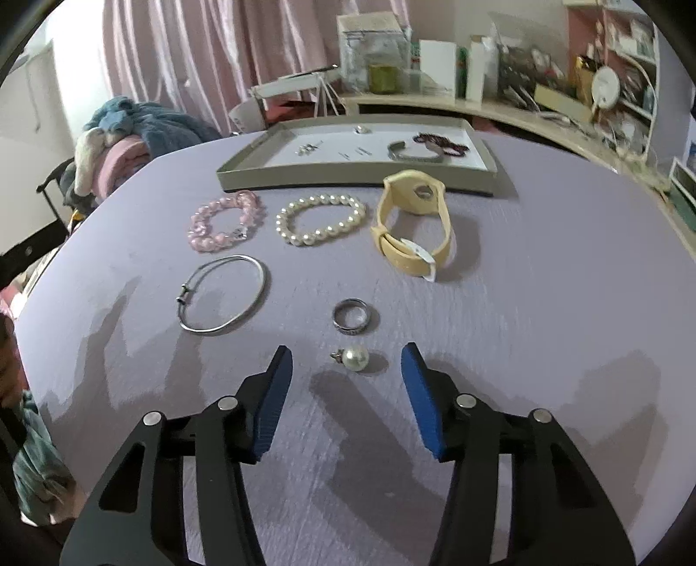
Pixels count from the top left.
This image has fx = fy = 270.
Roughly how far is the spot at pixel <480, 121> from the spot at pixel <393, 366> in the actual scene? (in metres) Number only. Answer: 0.763
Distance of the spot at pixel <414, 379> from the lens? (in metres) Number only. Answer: 0.099
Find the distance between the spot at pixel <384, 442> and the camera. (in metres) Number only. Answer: 0.107
